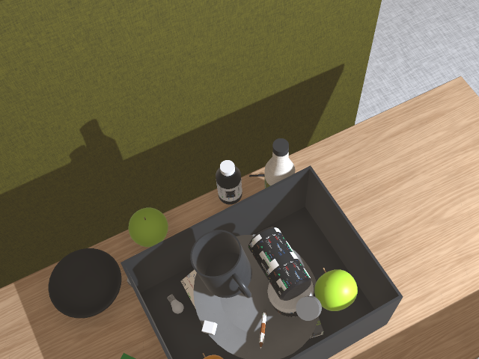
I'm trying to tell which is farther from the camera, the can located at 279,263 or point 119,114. point 119,114
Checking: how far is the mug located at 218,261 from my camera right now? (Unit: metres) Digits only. 1.20
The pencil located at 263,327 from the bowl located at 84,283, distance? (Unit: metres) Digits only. 0.39
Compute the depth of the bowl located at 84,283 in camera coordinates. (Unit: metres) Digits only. 1.32
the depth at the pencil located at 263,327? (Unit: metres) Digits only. 1.16
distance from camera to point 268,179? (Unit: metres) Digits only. 1.27
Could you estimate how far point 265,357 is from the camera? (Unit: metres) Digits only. 1.15
